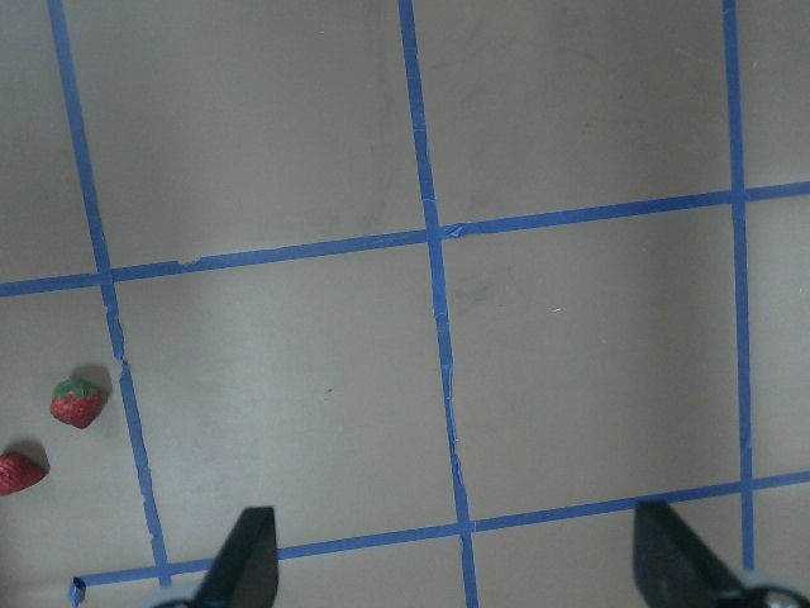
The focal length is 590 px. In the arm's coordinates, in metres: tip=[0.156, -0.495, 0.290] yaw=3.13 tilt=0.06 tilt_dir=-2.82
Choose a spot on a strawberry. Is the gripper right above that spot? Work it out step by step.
Strawberry: at (77, 404)
Spot straight below the gripper: (404, 350)
Gap right in the image ≈ -0.233 m
Gap up in the image ≈ -0.029 m
Image right, in the arm's axes = (cos(yaw), sin(yaw)) = (cos(3.13), sin(3.13)) = (-1.000, 0.012)
Image up, in the arm's axes = (-sin(yaw), cos(yaw)) = (-0.012, -1.000)
Move = gap right × image right + gap up × image up = -0.233 × (-1.000, 0.012) + (-0.029) × (-0.012, -1.000) = (0.233, 0.026) m
Target = tip + move = (0.156, -0.495) + (0.233, 0.026) = (0.389, -0.469) m
Distance to move = √(0.233² + 0.026²) = 0.234 m
Lined up (within 0.02 m)? 0.234 ≥ 0.02, so no
